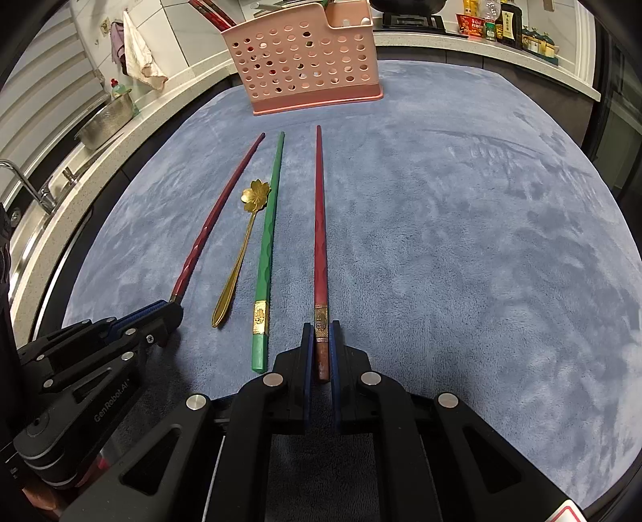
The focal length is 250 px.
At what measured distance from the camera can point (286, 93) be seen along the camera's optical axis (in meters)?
0.267

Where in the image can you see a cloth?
(139, 52)

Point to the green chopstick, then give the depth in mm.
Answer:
[267,245], 160 mm

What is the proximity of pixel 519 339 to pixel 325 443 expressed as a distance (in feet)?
0.366

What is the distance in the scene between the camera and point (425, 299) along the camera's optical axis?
12.3cm

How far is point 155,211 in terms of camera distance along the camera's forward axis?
0.763 ft

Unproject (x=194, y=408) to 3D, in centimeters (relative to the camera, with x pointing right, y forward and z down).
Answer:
(-3.9, 6.0, 4.2)

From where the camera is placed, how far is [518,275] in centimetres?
11.4

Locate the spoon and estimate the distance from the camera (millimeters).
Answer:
[241, 249], 169 millimeters

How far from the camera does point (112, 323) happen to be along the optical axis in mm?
112

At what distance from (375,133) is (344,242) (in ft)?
0.440

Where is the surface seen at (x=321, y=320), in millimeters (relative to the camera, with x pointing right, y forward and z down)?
(-1, 127, 26)

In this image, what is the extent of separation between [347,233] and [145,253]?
19.5cm

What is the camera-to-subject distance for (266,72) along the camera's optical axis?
241 mm

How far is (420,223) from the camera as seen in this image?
0.487ft

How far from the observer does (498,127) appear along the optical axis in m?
0.193

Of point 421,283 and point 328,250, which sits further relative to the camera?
point 328,250

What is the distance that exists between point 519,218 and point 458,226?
54mm

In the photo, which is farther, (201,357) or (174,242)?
(174,242)

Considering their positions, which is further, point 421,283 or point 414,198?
point 414,198
